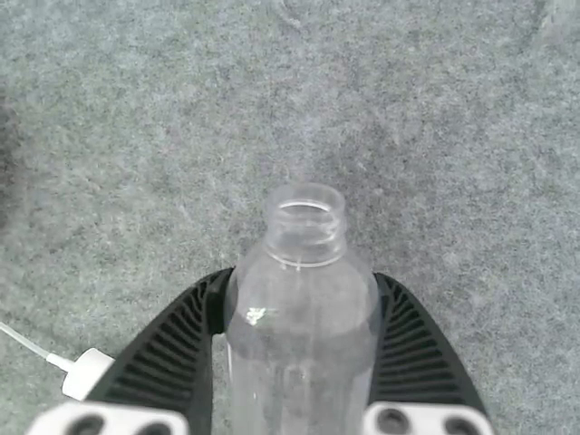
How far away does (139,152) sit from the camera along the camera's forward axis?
24.2 centimetres

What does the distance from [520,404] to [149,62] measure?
0.287 m

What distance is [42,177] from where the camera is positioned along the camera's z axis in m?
0.239

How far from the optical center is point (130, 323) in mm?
220

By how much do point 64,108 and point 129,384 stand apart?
22.2 centimetres

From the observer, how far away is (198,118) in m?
0.248

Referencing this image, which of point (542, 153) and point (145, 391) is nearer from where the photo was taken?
point (145, 391)

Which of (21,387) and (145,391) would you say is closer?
(145,391)

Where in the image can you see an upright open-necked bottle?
[303,272]

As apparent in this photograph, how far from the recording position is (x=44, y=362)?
21.4cm

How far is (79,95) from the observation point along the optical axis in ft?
0.825

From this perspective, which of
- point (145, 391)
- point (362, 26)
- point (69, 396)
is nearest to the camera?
point (145, 391)

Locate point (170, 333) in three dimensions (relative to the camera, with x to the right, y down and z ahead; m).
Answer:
(-0.031, 0.028, 0.100)

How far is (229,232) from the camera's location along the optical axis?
0.757 feet

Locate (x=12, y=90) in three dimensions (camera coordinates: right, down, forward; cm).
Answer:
(-17.7, -7.9, 25.2)

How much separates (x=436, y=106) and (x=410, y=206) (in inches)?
2.61

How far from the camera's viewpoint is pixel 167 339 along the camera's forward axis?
96 millimetres

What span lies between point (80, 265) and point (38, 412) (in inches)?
3.03
